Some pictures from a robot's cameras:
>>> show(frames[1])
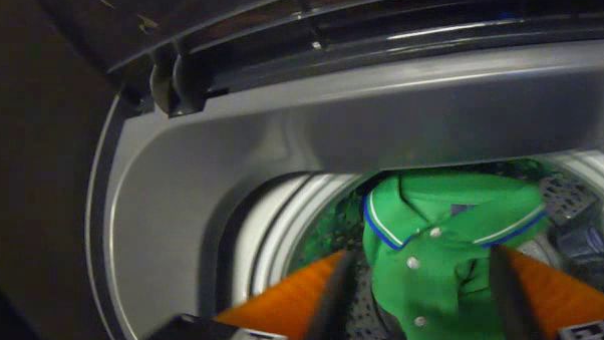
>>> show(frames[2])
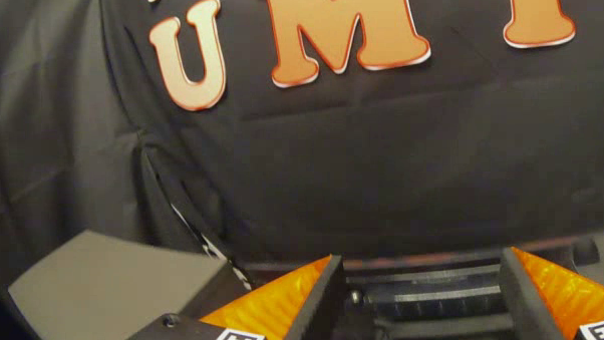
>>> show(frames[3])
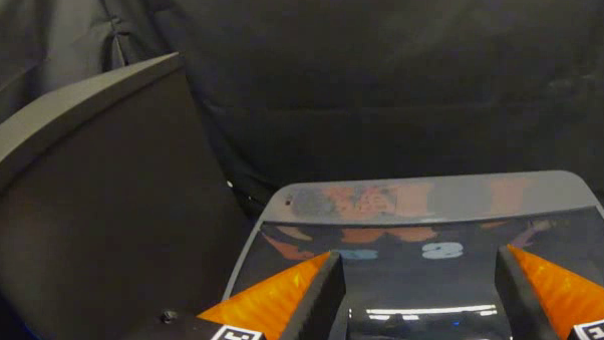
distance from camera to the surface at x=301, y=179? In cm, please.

about 111.6 centimeters

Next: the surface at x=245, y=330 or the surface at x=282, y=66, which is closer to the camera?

the surface at x=245, y=330

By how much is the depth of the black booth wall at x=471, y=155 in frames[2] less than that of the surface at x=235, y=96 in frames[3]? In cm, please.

34.3 centimeters

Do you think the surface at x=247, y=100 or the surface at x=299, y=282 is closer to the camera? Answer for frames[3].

the surface at x=299, y=282

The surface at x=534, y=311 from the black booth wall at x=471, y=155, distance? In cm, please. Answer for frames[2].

about 62.9 centimeters

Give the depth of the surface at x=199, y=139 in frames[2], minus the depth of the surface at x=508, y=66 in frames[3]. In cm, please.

43.9 centimeters

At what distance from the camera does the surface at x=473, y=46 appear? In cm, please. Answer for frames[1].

about 9.5 centimeters

